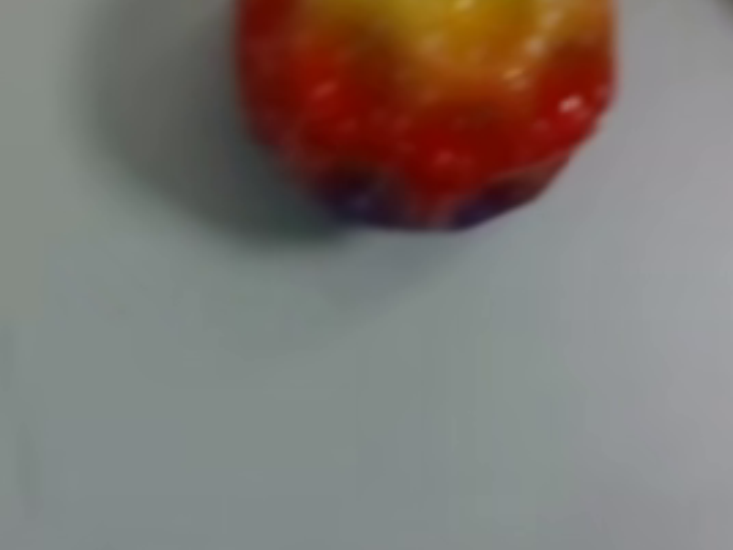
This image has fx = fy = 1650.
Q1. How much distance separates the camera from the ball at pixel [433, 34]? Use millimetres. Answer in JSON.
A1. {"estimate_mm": 271}

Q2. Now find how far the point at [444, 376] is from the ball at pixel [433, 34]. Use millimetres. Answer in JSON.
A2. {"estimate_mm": 82}

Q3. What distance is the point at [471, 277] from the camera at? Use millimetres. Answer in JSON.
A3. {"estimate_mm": 331}

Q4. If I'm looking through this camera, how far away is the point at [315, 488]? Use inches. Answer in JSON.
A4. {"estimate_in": 12.6}

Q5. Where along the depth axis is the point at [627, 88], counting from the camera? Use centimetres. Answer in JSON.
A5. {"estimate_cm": 34.2}

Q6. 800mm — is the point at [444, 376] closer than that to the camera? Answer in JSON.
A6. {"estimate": true}

